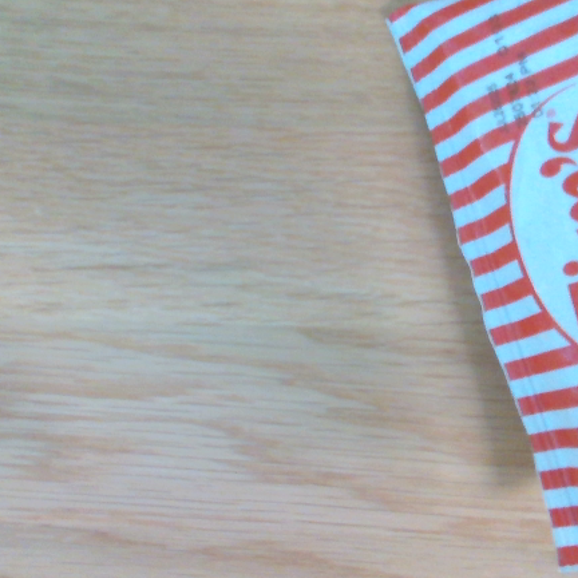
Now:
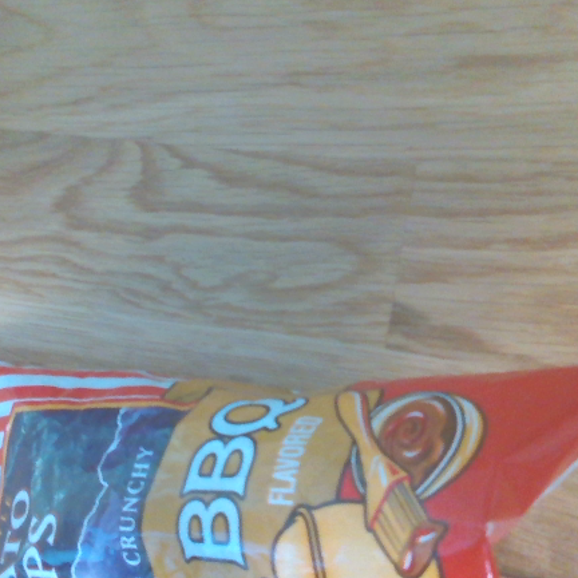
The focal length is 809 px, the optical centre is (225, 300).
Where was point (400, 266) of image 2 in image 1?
out of view
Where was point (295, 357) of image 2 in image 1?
out of view
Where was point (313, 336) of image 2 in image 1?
out of view
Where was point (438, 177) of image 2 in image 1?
out of view
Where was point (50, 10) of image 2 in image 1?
out of view
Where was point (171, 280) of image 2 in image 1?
out of view
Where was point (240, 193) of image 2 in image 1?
out of view
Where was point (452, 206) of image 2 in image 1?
out of view
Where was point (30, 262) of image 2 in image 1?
out of view
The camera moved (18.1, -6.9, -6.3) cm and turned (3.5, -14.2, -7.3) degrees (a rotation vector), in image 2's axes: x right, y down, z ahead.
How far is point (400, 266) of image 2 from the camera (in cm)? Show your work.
In image 1: out of view, so can't triangulate
Depth by eye ~ 22.0 cm
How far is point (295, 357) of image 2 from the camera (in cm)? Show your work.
In image 1: out of view, so can't triangulate
Depth by eye ~ 22.5 cm
